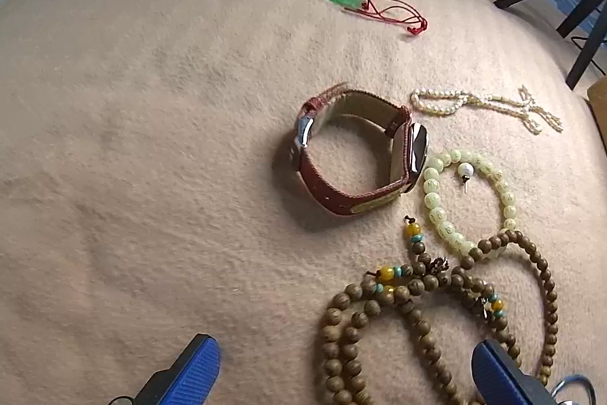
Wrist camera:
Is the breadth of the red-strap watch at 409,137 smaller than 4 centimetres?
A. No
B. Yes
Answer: A. No
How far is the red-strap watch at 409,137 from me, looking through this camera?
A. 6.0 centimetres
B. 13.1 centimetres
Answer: B. 13.1 centimetres
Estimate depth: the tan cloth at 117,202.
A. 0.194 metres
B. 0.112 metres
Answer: B. 0.112 metres
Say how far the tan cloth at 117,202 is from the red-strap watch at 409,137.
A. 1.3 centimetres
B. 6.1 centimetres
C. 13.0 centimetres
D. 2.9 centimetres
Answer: C. 13.0 centimetres
